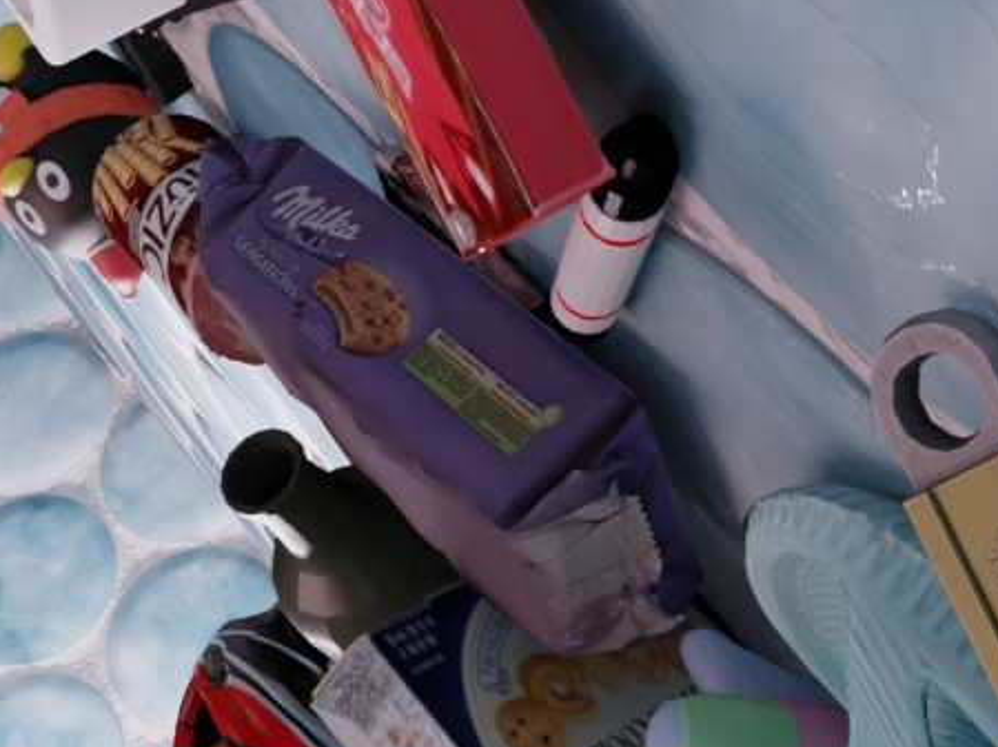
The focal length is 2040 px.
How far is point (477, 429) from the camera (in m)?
0.60
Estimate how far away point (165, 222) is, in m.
0.83
